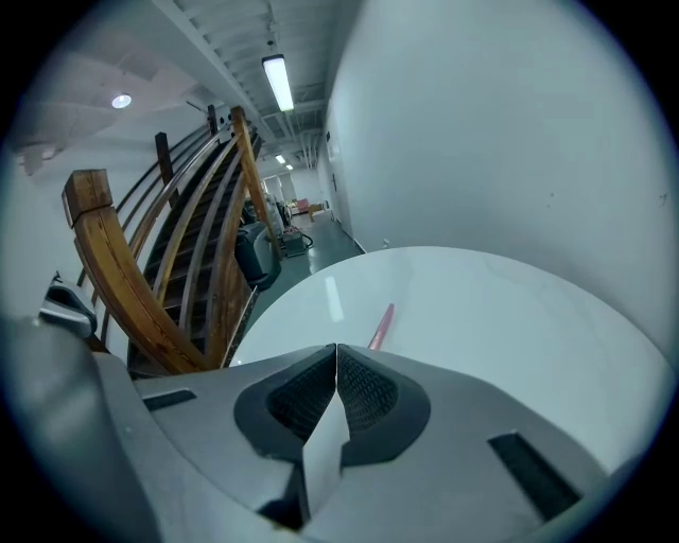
**Question:** the camera and the stick @ [382, 321] more than 11cm apart?
**Answer:** Yes

**Question:** What distance separates the spot at pixel [278, 221] from the camera (cm)?
**Answer:** 271.7cm

**Question:** How far does the camera sit from the spot at pixel [233, 335] (cm)?
**Answer:** 109.2cm

**Question:** What is the Euclidean distance between the spot at pixel [357, 140] and the stick @ [382, 321] (cm)?
**Answer:** 160.0cm

**Question:** I want to know how far the spot at pixel [357, 140] is from the camera. Give it in cm.
**Answer:** 121.4cm

**Question:** Camera distance of the spot at pixel [423, 314] (cm)?
**Answer:** 20.4cm

**Question:** depth of the spot at pixel [251, 255]
Give it in cm.
**Answer:** 160.1cm

